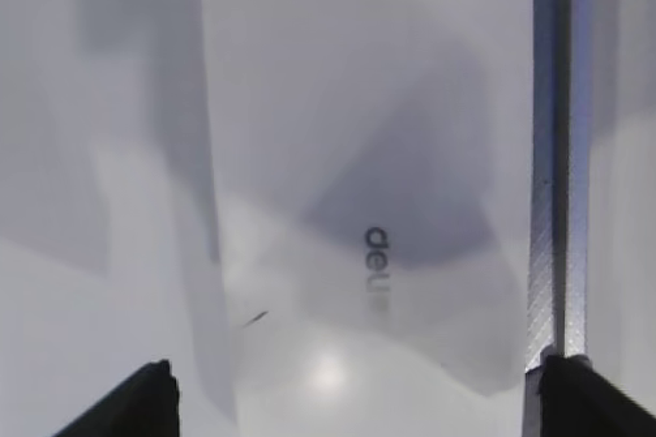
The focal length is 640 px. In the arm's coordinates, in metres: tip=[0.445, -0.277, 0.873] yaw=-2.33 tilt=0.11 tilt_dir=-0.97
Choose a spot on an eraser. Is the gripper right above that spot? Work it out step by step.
Eraser: at (368, 236)
Where the gripper would land: (354, 371)
Offset right in the image ≈ 0.002 m
Offset up in the image ≈ 0.028 m
Image right, in the arm's axes = (cos(yaw), sin(yaw)) = (cos(-2.33), sin(-2.33)) = (-0.688, -0.725)
Image up, in the arm's axes = (-sin(yaw), cos(yaw)) = (0.725, -0.688)
Move = offset right · image right + offset up · image up = 0.002 · (-0.688, -0.725) + 0.028 · (0.725, -0.688) = (0.019, -0.021) m
New position = tip + move = (0.445, -0.277) + (0.019, -0.021) = (0.464, -0.298) m
Distance to move = √(0.019² + (-0.021)²) = 0.028 m
Lined up (within 0.02 m)? 0.028 ≥ 0.02, so no
